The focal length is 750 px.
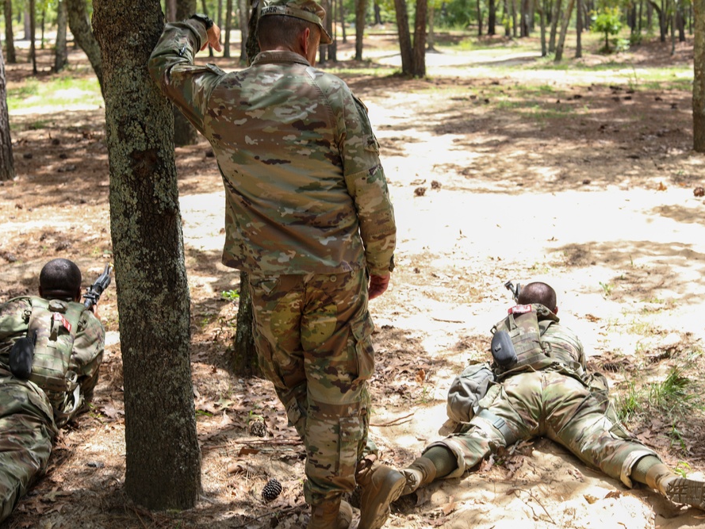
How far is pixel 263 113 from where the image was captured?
2.92m

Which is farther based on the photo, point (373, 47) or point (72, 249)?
point (373, 47)

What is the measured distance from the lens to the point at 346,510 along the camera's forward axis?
11.1 feet

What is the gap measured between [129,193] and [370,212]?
3.34 ft

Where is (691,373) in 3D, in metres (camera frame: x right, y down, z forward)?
(2.26, 0.72, 5.04)

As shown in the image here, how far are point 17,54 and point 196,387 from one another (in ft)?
129

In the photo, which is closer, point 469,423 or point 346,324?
point 346,324

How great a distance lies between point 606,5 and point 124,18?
135 ft

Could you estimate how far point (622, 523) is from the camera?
3566 mm

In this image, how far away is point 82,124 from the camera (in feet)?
51.2

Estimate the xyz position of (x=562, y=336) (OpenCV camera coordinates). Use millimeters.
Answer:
(1271, 436, 4564)

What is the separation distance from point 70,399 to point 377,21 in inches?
2317

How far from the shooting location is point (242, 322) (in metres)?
5.10

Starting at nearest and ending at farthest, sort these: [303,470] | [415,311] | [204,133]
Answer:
[204,133], [303,470], [415,311]

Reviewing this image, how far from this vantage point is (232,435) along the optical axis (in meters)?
4.36

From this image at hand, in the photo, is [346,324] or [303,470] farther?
[303,470]

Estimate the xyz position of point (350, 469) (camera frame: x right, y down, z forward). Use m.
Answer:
(-0.01, 0.87, 3.21)

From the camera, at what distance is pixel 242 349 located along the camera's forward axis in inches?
202

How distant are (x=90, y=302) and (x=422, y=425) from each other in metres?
2.26

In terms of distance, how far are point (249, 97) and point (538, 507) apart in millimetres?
2409

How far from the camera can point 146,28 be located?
122 inches

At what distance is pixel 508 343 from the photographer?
174 inches

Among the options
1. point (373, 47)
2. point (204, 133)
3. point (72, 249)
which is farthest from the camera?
point (373, 47)
